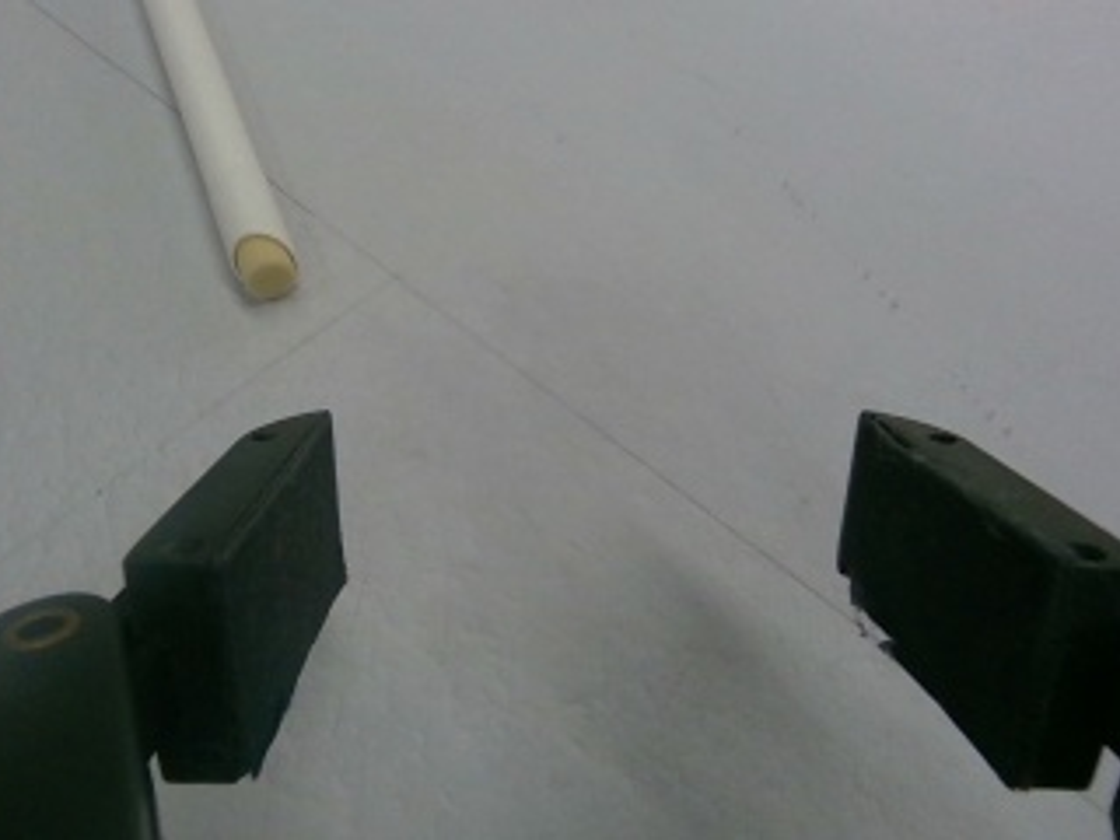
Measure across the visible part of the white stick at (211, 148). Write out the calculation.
Real size: about 1.3 cm
Edge pixels: (192, 156), (245, 137)
Size in the image = sqrt((245 - 192)^2 + (156 - 137)^2) = 56 px
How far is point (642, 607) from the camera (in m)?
0.126
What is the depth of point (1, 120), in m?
0.181
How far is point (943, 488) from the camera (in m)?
0.078
